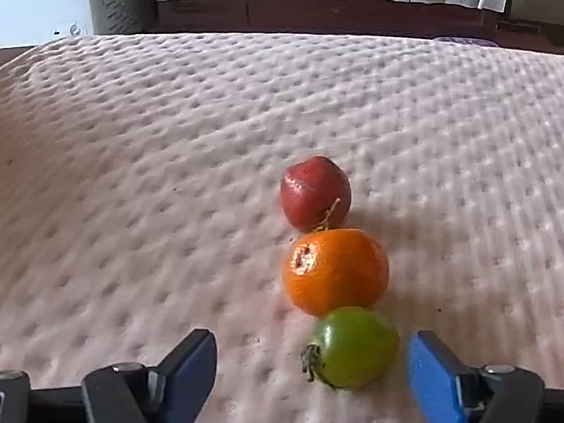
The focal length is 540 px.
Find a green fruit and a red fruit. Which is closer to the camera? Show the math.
Green fruit: pixel (353, 345), depth ≈ 17.4 cm
Red fruit: pixel (313, 191), depth ≈ 23.9 cm
Depths: 17.4 < 23.9
Closer: green fruit
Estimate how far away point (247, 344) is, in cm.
20.0
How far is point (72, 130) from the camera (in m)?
0.338
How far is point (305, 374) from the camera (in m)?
0.188
